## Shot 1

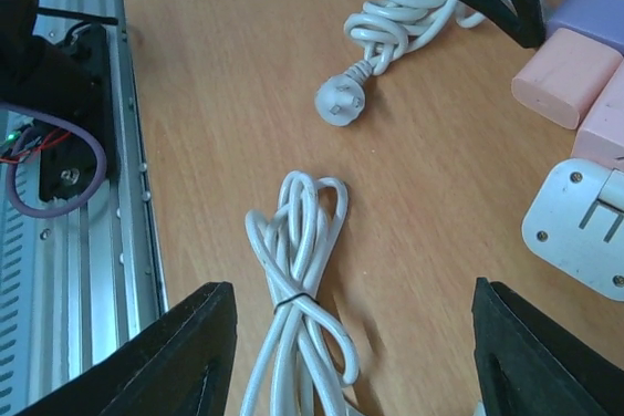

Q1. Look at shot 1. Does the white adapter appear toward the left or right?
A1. right

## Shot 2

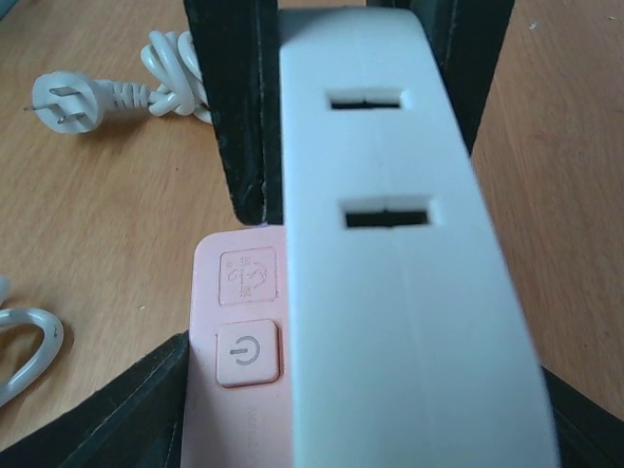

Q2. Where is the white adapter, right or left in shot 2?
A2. right

